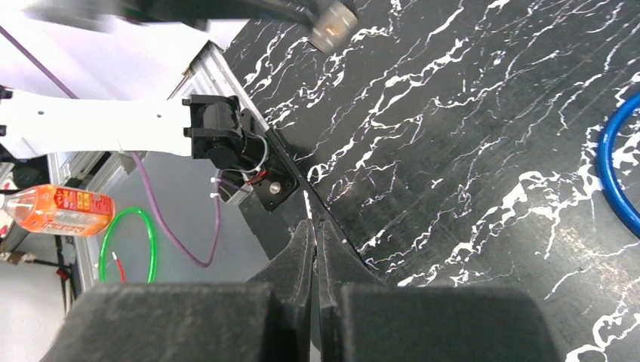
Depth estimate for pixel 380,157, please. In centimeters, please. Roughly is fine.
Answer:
44 centimeters.
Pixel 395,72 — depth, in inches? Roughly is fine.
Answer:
It's about 18 inches away.
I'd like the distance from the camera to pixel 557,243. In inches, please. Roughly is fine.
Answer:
It's 13 inches away.
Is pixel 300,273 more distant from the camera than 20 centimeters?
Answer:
no
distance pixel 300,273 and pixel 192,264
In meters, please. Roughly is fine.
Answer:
Best guess: 0.55 meters.
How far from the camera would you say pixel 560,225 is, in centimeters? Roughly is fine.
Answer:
I'd estimate 32 centimeters.
